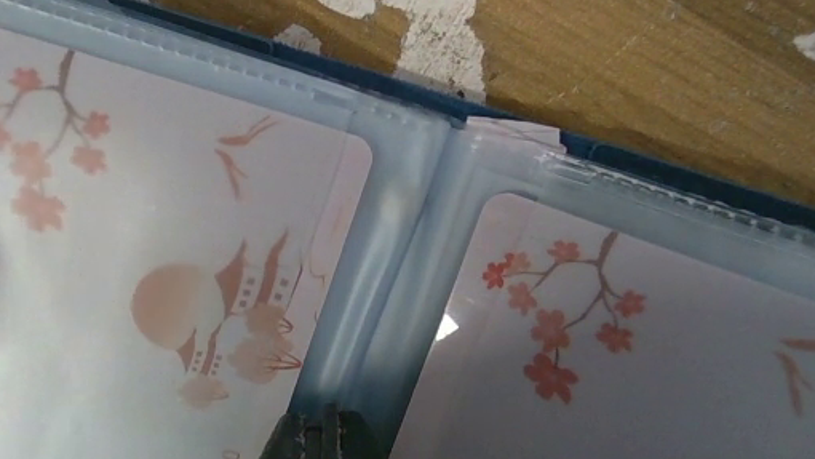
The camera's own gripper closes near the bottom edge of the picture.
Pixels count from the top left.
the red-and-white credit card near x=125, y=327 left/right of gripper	left
